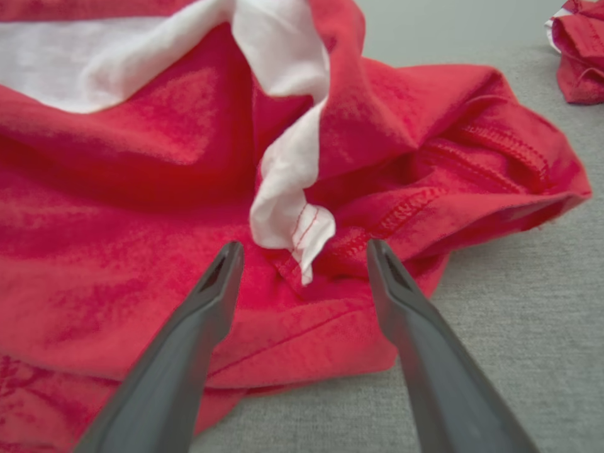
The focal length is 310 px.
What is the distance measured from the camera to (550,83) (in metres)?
0.229

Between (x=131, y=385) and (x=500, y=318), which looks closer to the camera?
(x=131, y=385)

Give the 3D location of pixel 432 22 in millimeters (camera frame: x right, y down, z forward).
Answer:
(235, -366, 555)

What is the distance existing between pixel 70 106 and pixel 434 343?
0.152m

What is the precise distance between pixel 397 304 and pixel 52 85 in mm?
151

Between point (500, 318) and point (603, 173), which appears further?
point (603, 173)

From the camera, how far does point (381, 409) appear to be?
114 millimetres

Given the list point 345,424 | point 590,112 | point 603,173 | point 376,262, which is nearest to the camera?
point 376,262

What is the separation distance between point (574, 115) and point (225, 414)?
26.1 centimetres

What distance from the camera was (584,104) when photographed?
0.661ft

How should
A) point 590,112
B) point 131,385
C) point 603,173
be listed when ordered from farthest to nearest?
point 590,112, point 603,173, point 131,385

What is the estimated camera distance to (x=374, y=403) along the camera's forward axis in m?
0.116

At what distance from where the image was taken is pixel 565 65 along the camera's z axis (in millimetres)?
231

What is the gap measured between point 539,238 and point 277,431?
141mm

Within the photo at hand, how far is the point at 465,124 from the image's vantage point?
4.79 inches

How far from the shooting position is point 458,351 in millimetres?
68

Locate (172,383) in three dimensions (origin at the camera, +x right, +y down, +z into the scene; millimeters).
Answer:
(-26, 32, 61)

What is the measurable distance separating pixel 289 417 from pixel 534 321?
102 millimetres

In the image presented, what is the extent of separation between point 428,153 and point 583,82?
16.2 centimetres

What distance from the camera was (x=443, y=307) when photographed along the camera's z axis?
13.2 cm

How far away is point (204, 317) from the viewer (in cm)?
7.6

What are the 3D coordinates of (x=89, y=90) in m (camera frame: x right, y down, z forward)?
(-0.085, -0.054, 0.119)

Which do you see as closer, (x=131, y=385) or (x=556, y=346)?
(x=131, y=385)
